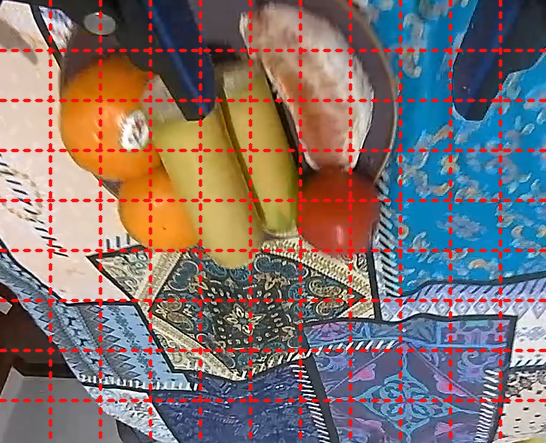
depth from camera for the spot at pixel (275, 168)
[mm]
~243 millimetres
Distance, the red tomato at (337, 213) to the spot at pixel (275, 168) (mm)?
~42 millimetres
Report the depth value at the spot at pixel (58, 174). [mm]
~306 millimetres
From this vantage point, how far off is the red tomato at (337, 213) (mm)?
~234 millimetres
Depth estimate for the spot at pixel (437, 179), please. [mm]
~254 millimetres
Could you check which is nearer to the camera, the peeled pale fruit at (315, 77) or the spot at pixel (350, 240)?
The peeled pale fruit at (315, 77)
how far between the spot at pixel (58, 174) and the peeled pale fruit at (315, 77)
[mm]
~213 millimetres
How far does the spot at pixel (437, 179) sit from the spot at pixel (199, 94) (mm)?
~191 millimetres
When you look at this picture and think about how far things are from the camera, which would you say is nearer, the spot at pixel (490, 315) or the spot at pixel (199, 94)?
The spot at pixel (199, 94)
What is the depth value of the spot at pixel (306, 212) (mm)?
~242 millimetres
